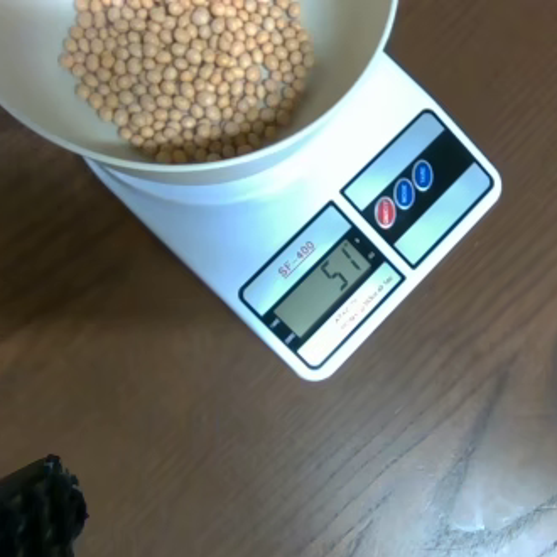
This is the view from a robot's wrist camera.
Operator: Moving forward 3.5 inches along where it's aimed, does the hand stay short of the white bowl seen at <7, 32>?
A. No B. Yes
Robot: B
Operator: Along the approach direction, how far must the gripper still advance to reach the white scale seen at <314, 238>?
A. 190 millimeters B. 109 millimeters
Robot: A
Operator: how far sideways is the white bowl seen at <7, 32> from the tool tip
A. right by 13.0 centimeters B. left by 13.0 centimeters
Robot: B
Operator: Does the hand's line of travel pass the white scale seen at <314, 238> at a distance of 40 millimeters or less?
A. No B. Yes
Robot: B
